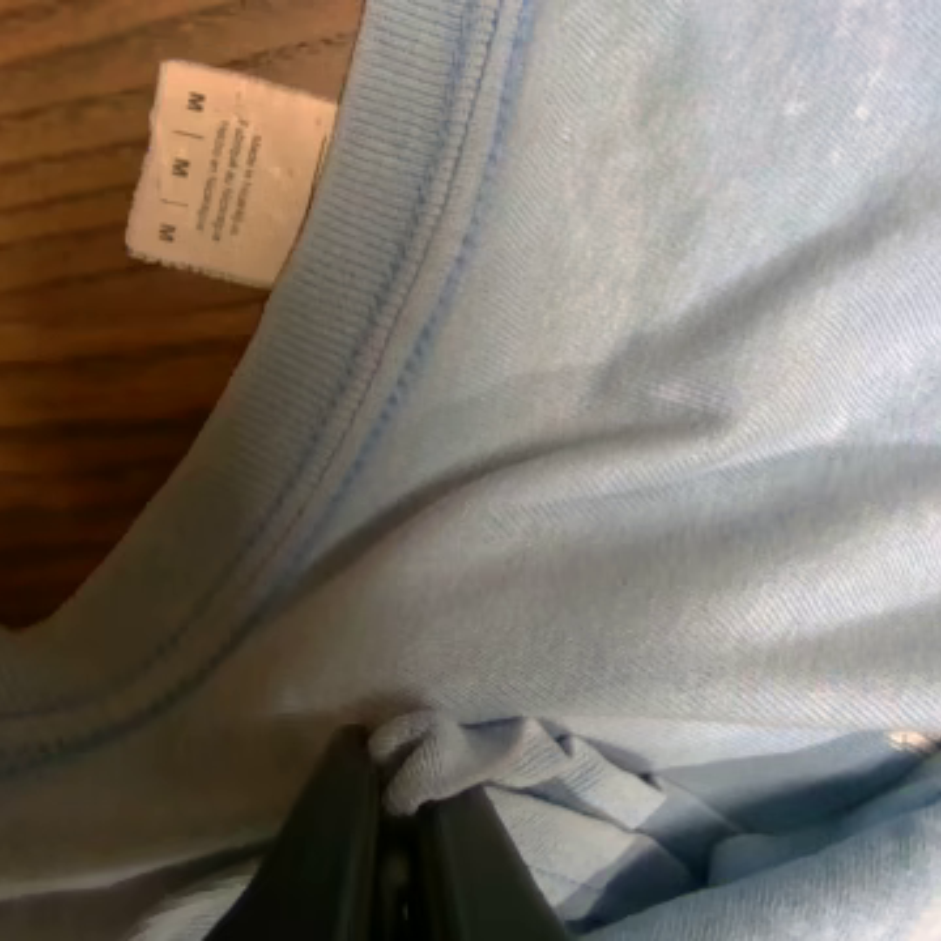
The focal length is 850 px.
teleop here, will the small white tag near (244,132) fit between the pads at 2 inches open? yes
